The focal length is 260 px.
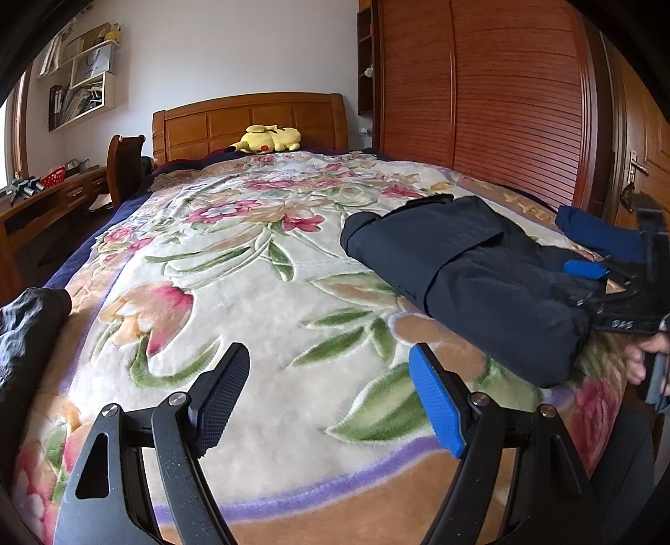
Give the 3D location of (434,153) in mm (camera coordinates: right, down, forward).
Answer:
(547, -663, 1140)

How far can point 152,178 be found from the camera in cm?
113.7

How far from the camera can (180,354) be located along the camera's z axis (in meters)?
0.218

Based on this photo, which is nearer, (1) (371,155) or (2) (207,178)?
(2) (207,178)

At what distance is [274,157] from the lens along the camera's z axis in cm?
137.1

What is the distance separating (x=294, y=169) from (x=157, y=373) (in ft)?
4.005

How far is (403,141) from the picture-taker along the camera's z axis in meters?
1.333

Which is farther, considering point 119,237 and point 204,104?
point 204,104

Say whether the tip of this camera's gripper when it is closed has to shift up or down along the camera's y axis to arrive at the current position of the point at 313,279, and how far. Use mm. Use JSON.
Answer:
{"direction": "up", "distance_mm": 38}

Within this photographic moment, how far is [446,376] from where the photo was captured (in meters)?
0.086

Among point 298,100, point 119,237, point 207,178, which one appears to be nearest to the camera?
point 119,237

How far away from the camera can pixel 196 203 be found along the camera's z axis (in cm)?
69.9

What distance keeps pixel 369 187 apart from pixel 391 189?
0.072 m

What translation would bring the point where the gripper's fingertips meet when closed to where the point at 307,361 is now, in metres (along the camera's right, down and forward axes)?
(-0.018, 0.035, 0.090)

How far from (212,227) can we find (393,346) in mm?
447

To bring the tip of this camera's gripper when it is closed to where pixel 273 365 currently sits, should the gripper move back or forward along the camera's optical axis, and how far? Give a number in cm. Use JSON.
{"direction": "forward", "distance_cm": 8.6}

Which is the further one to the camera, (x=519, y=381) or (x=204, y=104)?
(x=204, y=104)

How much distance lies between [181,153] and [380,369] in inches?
70.75

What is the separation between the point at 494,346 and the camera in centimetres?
18.7

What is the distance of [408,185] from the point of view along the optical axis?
2.648 ft

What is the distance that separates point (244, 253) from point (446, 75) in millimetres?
1272

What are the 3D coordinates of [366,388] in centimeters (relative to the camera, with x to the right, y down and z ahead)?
(3.0, 8.6, 19.5)

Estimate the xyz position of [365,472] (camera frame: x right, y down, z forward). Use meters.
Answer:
(0.024, 0.124, 0.134)

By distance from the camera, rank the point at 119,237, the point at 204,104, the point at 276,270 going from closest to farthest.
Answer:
1. the point at 276,270
2. the point at 119,237
3. the point at 204,104

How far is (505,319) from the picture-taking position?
0.601 ft

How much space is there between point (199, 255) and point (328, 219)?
0.269 metres

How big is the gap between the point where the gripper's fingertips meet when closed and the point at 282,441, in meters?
0.086
